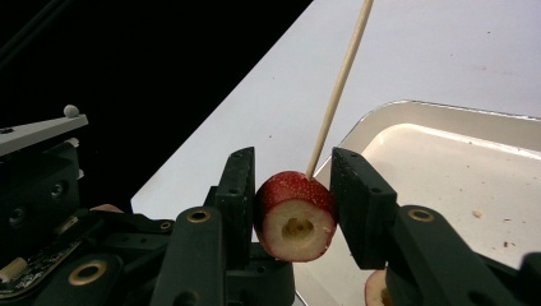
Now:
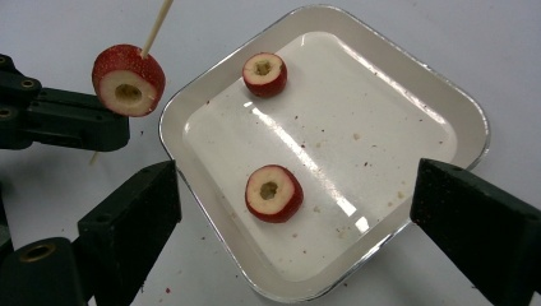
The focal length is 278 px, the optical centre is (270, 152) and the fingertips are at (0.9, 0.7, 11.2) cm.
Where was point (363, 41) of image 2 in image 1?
[442, 118]
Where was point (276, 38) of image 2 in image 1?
[355, 144]
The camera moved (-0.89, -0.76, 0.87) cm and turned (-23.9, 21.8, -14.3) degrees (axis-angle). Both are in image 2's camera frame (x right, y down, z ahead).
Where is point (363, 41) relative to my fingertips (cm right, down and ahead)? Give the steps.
Match in image 1: (442, 118)
Lens distortion: small
Without the rotation = (442, 118) rotated by (23.9, -21.8, 14.3) degrees = (346, 34)
Parallax in x = 346 - 363 = -17 px
Pixels from centre = 346 - 270 = 76 px
Depth = (focal length * move right - pixels from centre * move ahead) / parallax = (278 * (-0.89) - 76 * 0.87) / (-17) = (-247.42 - 66.12) / (-17) = -313.54 / (-17) = 18.4 cm
Right of the camera = (x - centre x) * depth / focal length = (363 - 270) * 18.4 / 278 = 6.2 cm
Down from the camera = (y - centre y) * depth / focal length = (41 - 152) * 18.4 / 278 = -7.3 cm
Offset = (right, down, depth) - fingertips = (6.2, -7.3, 18.4) - (0.9, 0.7, 11.2) = (5.3, -8.0, 7.2) cm
Is that point where the fingertips would close? no
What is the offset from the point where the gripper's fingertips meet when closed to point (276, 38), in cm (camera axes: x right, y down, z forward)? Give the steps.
Match in image 1: (355, 144)
Lens distortion: small
Without the rotation = (355, 144) rotated by (23.9, -21.8, 14.3) degrees = (264, 32)
Parallax in x = 264 - 276 = -12 px
Pixels from centre = 264 - 270 = -6 px
Depth = (focal length * move right - pixels from centre * move ahead) / parallax = (278 * (-0.89) - (-6) * 0.87) / (-12) = (-247.42 - (-5.22)) / (-12) = -242.2 / (-12) = 20.2 cm
Right of the camera = (x - centre x) * depth / focal length = (276 - 270) * 20.2 / 278 = 0.4 cm
Down from the camera = (y - centre y) * depth / focal length = (38 - 152) * 20.2 / 278 = -8.3 cm
Offset = (right, down, depth) - fingertips = (0.4, -8.3, 20.2) - (0.9, 0.7, 11.2) = (-0.5, -9.0, 9.0) cm
Is that point where the fingertips would close? no
